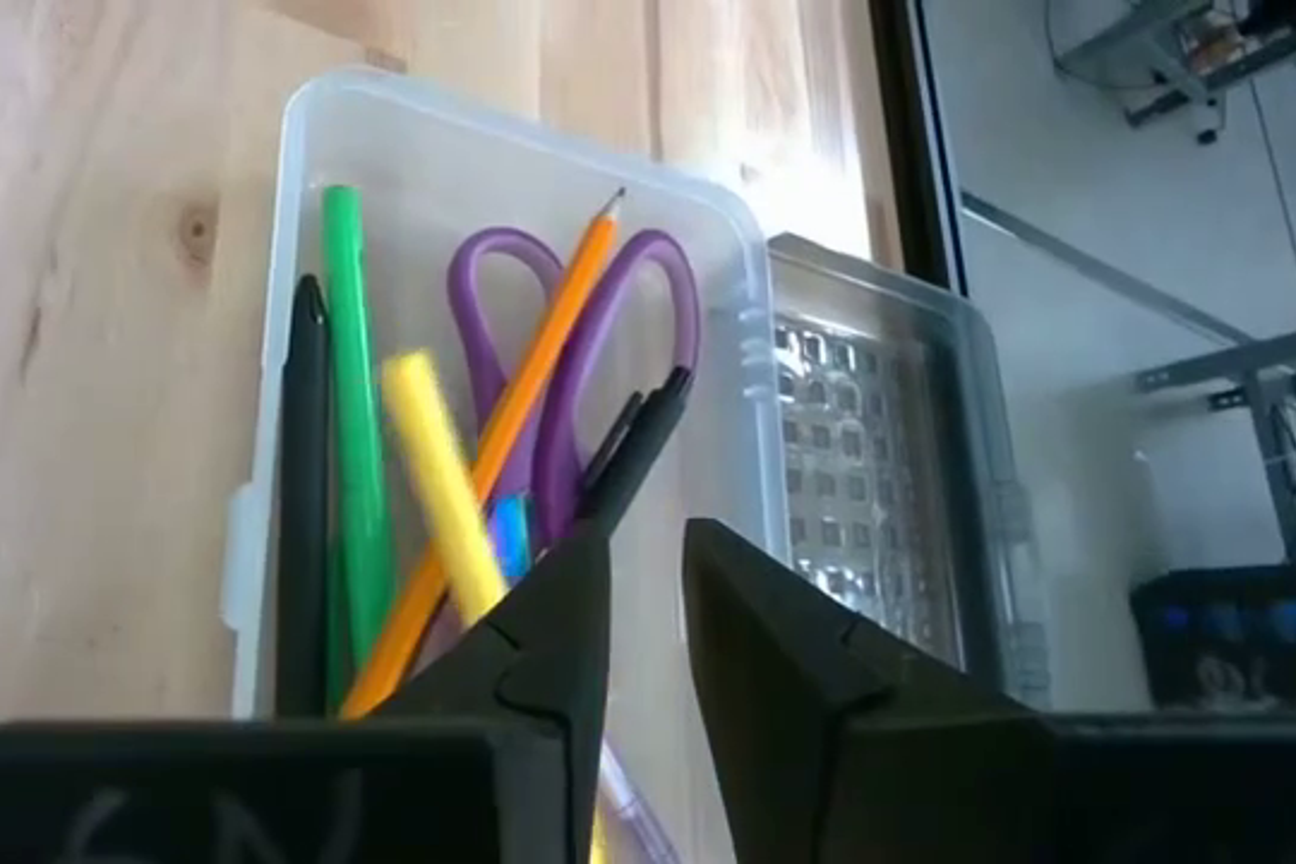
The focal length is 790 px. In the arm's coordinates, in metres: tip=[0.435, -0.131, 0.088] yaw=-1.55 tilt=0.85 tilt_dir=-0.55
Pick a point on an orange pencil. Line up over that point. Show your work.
Orange pencil: pixel (397, 644)
Spot straight below the gripper: (464, 606)
Offset right in the picture: about -0.013 m
Offset up in the picture: about -0.008 m
Picture right, in the arm's axes = (cos(yaw), sin(yaw)) = (cos(-1.55), sin(-1.55)) = (0.021, -1.000)
Picture up, in the arm's axes = (-sin(yaw), cos(yaw)) = (1.000, 0.021)
Move = offset right * picture right + offset up * picture up = -0.013 * (0.021, -1.000) + (-0.008) * (1.000, 0.021) = (-0.008, 0.013) m
Target = tip + move = (0.435, -0.131) + (-0.008, 0.013) = (0.427, -0.118) m
Distance to move = sqrt((-0.008)^2 + 0.013^2) = 0.015 m
Lined up to begin with (within 0.02 m)? 0.015 < 0.02, so yes
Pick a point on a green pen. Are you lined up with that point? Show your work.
Green pen: pixel (366, 553)
Spot straight below the gripper: (464, 606)
Offset right in the picture: about -0.020 m
Offset up in the picture: about 0.011 m
Picture right, in the arm's axes = (cos(yaw), sin(yaw)) = (cos(-1.55), sin(-1.55)) = (0.021, -1.000)
Picture up, in the arm's axes = (-sin(yaw), cos(yaw)) = (1.000, 0.021)
Move = offset right * picture right + offset up * picture up = -0.020 * (0.021, -1.000) + 0.011 * (1.000, 0.021) = (0.011, 0.020) m
Target = tip + move = (0.435, -0.131) + (0.011, 0.020) = (0.446, -0.111) m
Distance to move = sqrt(0.011^2 + 0.020^2) = 0.023 m
Lined up (within 0.02 m)? 0.023 >= 0.02, so no
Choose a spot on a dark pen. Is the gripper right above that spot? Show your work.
Dark pen: pixel (308, 363)
Spot straight below the gripper: (464, 606)
Offset right in the picture: about -0.038 m
Offset up in the picture: about 0.048 m
Picture right, in the arm's axes = (cos(yaw), sin(yaw)) = (cos(-1.55), sin(-1.55)) = (0.021, -1.000)
Picture up, in the arm's axes = (-sin(yaw), cos(yaw)) = (1.000, 0.021)
Move = offset right * picture right + offset up * picture up = -0.038 * (0.021, -1.000) + 0.048 * (1.000, 0.021) = (0.047, 0.039) m
Target = tip + move = (0.435, -0.131) + (0.047, 0.039) = (0.482, -0.092) m
Distance to move = sqrt(0.047^2 + 0.039^2) = 0.061 m
Lined up (within 0.02 m)? 0.061 >= 0.02, so no
